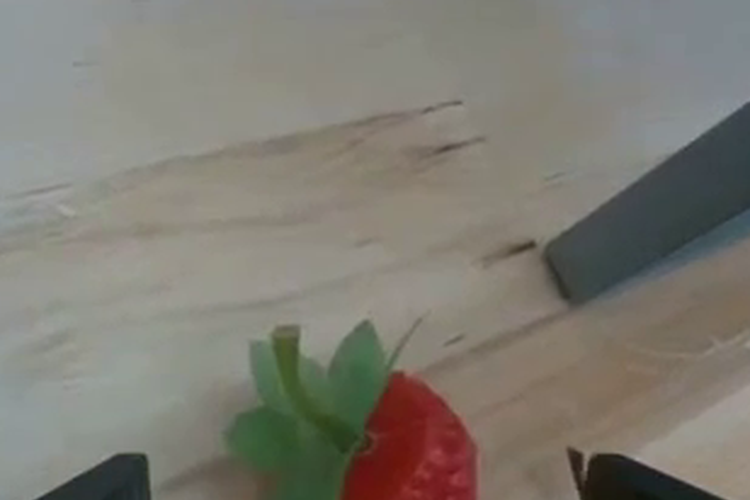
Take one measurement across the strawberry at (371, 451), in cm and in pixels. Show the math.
True size ≈ 3.5 cm
Endpoints: (237, 455), (474, 448)
Size in the image = √((474 - 237)² + (455 - 448)²) = 237 px
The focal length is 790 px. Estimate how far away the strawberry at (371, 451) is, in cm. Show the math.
Depth = focal length × true size / size in the image = 790 × 3.5 / 237 = 11.7 cm
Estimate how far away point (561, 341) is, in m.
0.168
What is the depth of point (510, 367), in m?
0.160
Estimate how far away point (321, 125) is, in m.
0.160
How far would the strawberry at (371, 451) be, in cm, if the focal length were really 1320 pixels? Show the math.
Depth = focal length × true size / size in the image = 1320 × 3.5 / 237 = 19.5 cm
